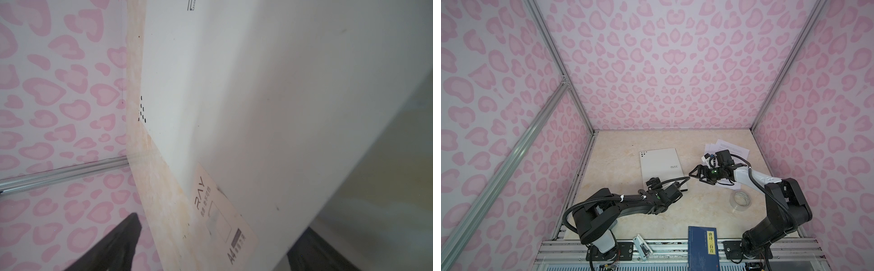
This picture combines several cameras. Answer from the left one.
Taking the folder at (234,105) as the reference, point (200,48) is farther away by 2.4 cm.
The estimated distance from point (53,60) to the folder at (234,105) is 50.8 cm.
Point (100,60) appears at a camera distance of 42.1 cm.
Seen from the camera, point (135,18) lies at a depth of 31.7 cm.
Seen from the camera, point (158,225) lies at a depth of 37.8 cm.
